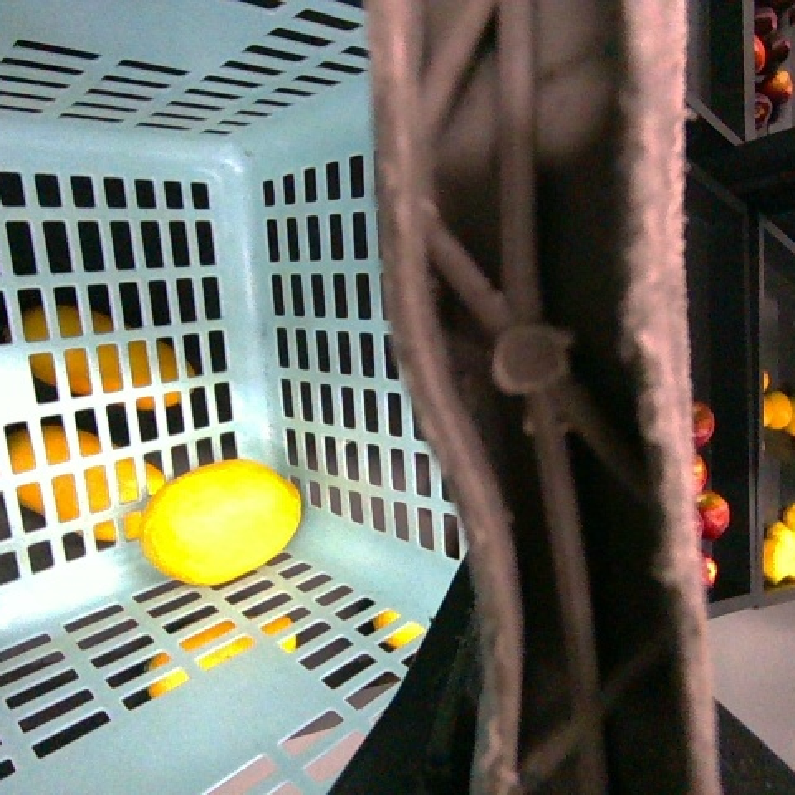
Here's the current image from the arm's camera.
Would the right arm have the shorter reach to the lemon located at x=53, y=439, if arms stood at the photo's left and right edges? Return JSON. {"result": "no"}
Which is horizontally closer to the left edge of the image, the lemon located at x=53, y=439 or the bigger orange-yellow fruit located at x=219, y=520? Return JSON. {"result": "the lemon"}
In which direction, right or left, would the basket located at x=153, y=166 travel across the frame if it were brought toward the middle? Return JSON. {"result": "right"}
